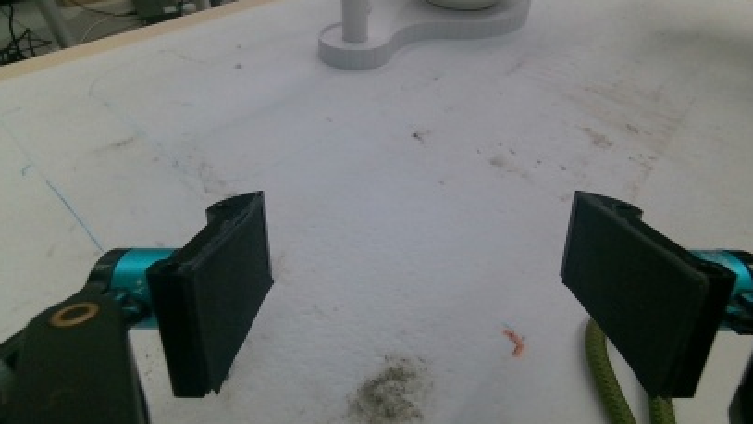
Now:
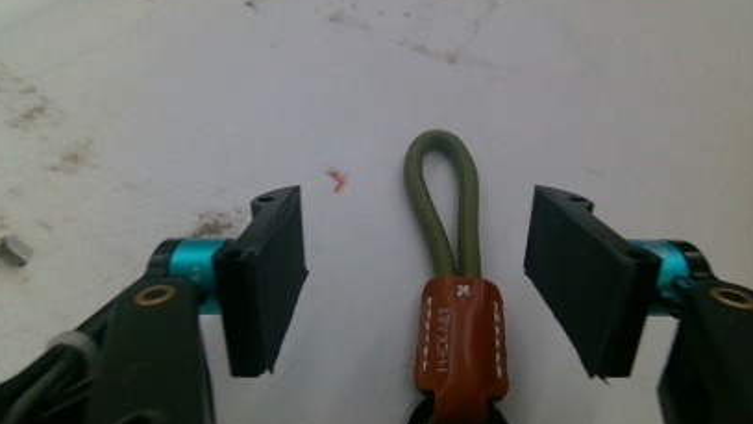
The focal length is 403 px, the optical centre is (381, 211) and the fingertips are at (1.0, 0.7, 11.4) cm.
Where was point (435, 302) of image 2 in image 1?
out of view
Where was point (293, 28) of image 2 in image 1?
[457, 167]
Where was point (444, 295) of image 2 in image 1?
out of view
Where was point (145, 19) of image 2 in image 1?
[325, 138]
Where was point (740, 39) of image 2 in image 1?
out of view
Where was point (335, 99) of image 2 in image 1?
[505, 249]
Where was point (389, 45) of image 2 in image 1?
[550, 198]
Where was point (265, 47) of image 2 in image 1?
[433, 183]
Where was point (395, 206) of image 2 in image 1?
[576, 383]
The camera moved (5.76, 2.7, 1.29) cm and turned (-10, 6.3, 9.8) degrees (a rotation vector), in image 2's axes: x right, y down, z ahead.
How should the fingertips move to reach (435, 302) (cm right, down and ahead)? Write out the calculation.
In image 1: out of view, so can't triangulate
Depth by eye ≈ 11.9 cm
Right of the camera = (x - centre x) * depth / focal length = (435 - 381) * 11.9 / 403 = 1.6 cm
Down from the camera = (y - centre y) * depth / focal length = (302 - 211) * 11.9 / 403 = 2.7 cm
Offset = (right, down, depth) - fingertips = (1.6, 2.7, 11.9) - (1.0, 0.7, 11.4) = (0.6, 2.0, 0.5) cm
Between the fingers? no
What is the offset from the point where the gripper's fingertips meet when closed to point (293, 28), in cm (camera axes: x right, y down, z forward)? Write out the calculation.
In image 1: (457, 167)
Lens distortion: small
Without the rotation = (457, 167) rotated by (10, -6.3, -9.8) degrees = (399, 86)
Disparity in x = 399 - 293 = 106 px
Pixels from centre = 399 - 381 = 18 px
Depth = (focal length * move right - pixels from centre * move ahead) / disparity = (403 * 5.76 - 18 * 1.29) / 106 = (2321.28 - 23.22) / 106 = 2298.06 / 106 = 21.7 cm
Right of the camera = (x - centre x) * depth / focal length = (293 - 381) * 21.7 / 403 = -4.7 cm
Down from the camera = (y - centre y) * depth / focal length = (28 - 211) * 21.7 / 403 = -9.9 cm
Offset = (right, down, depth) - fingertips = (-4.7, -9.9, 21.7) - (1.0, 0.7, 11.4) = (-5.7, -10.6, 10.3) cm
Between the fingers? no
